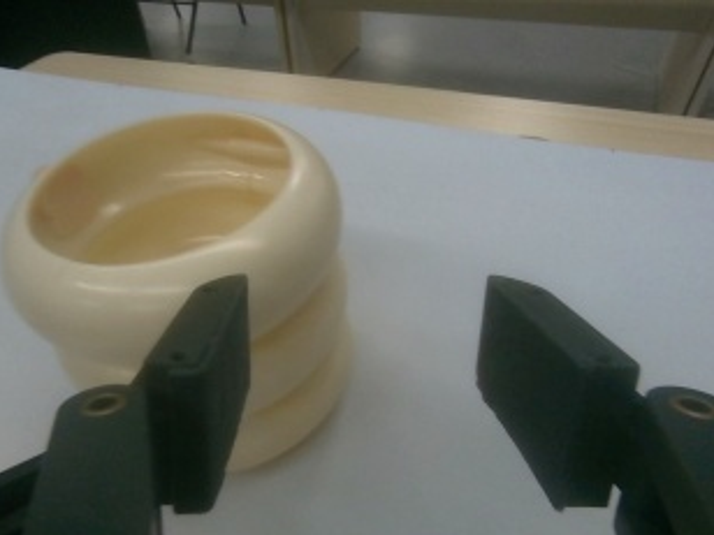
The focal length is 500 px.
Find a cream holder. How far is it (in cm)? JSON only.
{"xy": [191, 200], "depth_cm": 18.9}
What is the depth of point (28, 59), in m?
0.983
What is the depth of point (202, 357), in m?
0.074
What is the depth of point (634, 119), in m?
0.372
